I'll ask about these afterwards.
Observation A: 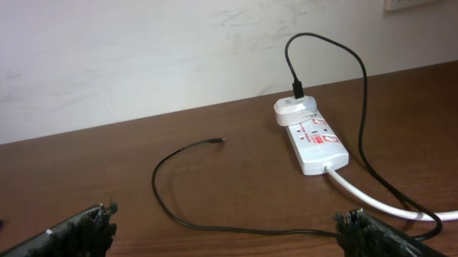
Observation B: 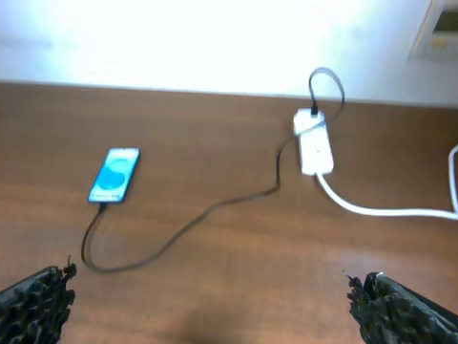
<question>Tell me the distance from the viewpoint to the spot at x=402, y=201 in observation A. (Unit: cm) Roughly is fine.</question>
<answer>Looks like 28 cm.</answer>
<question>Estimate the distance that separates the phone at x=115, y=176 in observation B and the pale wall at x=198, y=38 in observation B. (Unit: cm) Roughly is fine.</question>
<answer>Looks like 43 cm.</answer>
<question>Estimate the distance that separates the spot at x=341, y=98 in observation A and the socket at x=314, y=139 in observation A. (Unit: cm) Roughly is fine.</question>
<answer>It's about 21 cm.</answer>
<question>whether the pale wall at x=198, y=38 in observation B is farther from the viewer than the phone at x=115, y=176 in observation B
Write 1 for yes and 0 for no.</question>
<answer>1</answer>
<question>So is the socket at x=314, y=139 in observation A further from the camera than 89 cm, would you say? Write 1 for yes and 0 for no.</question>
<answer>0</answer>
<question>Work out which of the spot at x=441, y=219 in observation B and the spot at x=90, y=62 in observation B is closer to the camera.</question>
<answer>The spot at x=441, y=219 in observation B, I think.</answer>
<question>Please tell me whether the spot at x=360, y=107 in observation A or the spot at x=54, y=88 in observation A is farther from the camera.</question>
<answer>I think the spot at x=54, y=88 in observation A.</answer>
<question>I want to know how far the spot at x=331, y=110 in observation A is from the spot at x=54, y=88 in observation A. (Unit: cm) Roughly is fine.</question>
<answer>67 cm or so.</answer>
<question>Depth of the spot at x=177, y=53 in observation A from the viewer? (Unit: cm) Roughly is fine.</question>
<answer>About 58 cm from the camera.</answer>
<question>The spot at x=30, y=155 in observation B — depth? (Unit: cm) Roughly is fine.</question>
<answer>It's roughly 73 cm from the lens.</answer>
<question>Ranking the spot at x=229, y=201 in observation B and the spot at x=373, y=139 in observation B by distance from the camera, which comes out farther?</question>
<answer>The spot at x=373, y=139 in observation B is further away.</answer>
